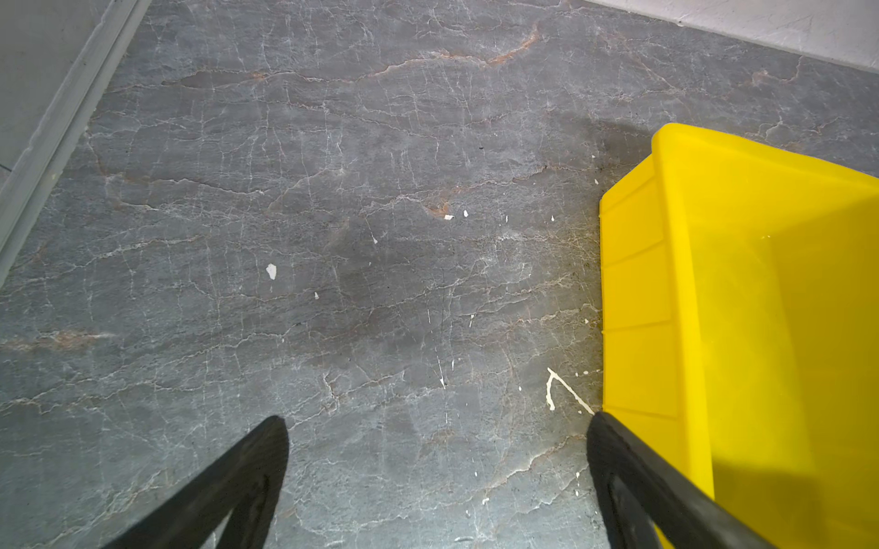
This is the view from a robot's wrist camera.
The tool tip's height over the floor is 0.11m.
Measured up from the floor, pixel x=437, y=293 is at 0.00m.
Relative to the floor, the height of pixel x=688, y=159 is 0.06m.
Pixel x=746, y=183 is 0.05m above the floor.
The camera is 0.21m above the floor.
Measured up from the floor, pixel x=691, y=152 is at 0.06m.
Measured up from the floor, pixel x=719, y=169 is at 0.06m.
